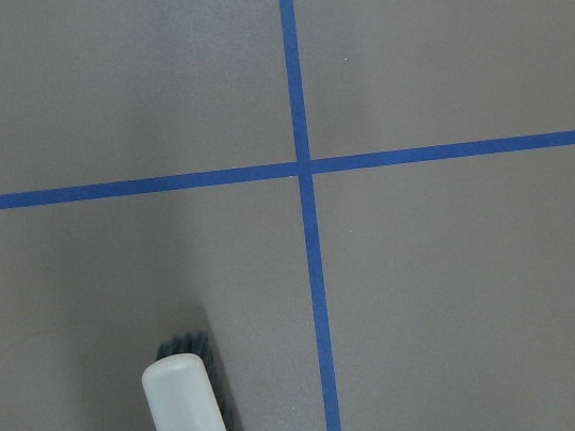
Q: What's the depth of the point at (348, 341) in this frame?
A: 0.350 m.
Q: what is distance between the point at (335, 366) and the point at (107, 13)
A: 0.292 m.
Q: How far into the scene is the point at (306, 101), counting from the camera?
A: 0.343 m.
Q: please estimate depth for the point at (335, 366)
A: 0.349 m.
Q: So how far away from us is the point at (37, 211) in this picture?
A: 0.335 m.
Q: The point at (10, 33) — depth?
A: 0.330 m.
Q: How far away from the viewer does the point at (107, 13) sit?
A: 0.334 m.
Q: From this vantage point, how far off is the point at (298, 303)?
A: 0.347 m.
